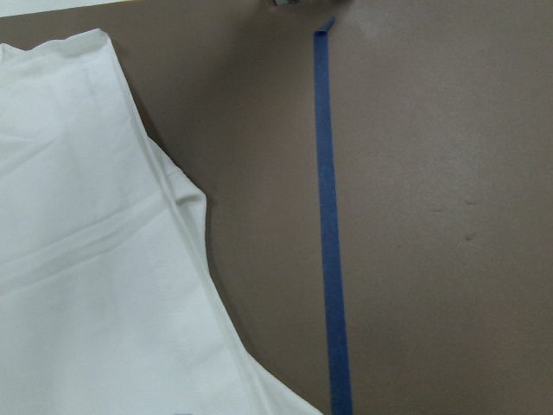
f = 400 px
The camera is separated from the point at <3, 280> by 240 millimeters.
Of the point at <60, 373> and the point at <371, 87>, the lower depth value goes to the point at <60, 373>.
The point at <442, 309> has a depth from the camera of 203 millimeters.
